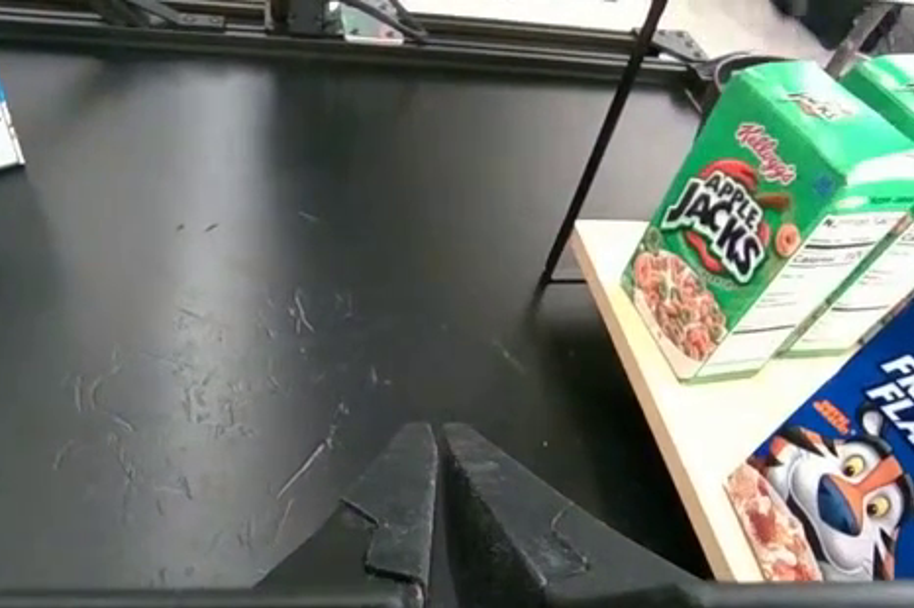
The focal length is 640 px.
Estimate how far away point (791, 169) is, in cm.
24.2
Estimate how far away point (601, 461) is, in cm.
32.6
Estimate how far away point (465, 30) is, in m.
0.590
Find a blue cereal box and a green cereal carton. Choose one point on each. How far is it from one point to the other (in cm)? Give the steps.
Blue cereal box: pixel (873, 493), depth ≈ 20.3 cm
Green cereal carton: pixel (805, 177), depth ≈ 23.7 cm
Gap across the image ≈ 11.1 cm
Depth gap = 23.7 − 20.3 = 3.4 cm
Straight-line distance = √(gap across the image² + depth gap²) = √(11.1² + 3.4²) = 11.6 cm
